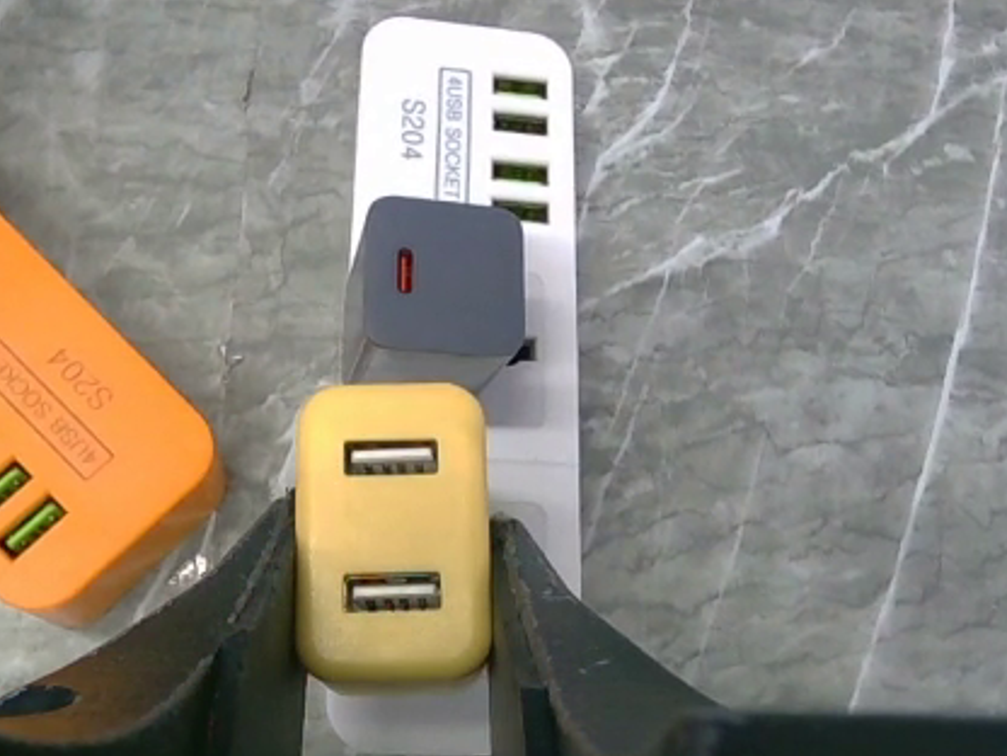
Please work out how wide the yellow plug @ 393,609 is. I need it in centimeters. My estimate is 2.5 centimeters.
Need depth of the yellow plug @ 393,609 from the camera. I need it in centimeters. Its depth is about 12.3 centimeters.
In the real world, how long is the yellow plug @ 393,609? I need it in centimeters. Roughly 3.9 centimeters.
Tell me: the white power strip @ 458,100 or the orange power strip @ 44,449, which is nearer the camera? The orange power strip is the nearer one.
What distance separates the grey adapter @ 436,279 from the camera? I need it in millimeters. Somewhere near 161 millimeters.
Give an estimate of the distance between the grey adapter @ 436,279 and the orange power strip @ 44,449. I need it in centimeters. Roughly 8.0 centimeters.
